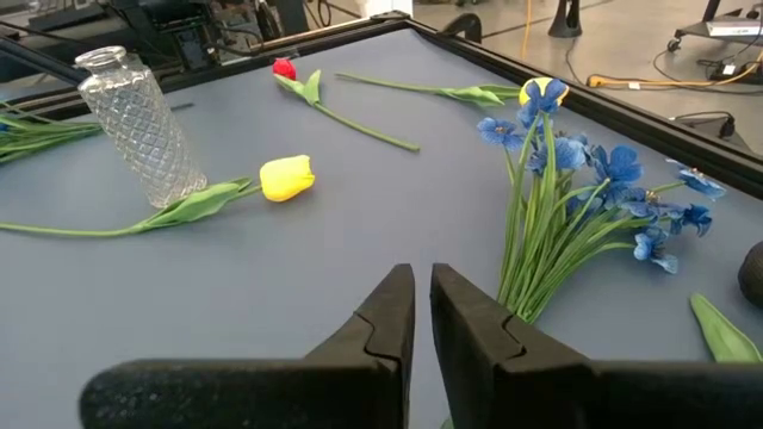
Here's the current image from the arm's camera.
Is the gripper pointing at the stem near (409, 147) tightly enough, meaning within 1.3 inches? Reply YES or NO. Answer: YES
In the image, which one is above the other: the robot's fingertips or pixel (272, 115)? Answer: pixel (272, 115)
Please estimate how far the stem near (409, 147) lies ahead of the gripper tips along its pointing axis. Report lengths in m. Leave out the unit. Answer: 0.292
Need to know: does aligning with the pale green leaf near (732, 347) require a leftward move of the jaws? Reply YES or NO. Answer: NO
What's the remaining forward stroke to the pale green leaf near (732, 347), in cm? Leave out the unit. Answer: 5.8
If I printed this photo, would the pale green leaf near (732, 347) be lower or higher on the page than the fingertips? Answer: lower
